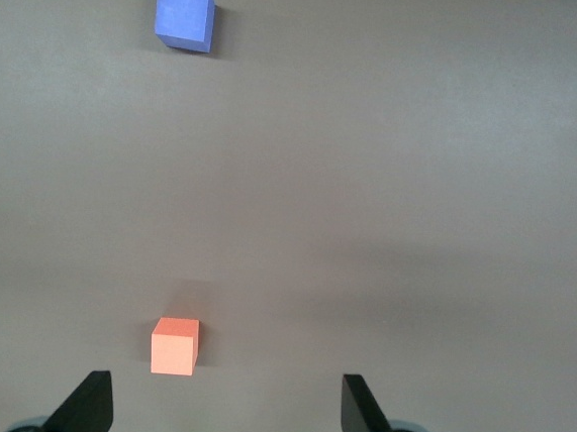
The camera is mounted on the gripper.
**will need to grip the orange block near x=174, y=346, how wide is it
Roughly is fine.**
Around 3 in

**Please compare the purple block near x=184, y=20 and the orange block near x=174, y=346 and say which is nearer to the camera.**
The purple block

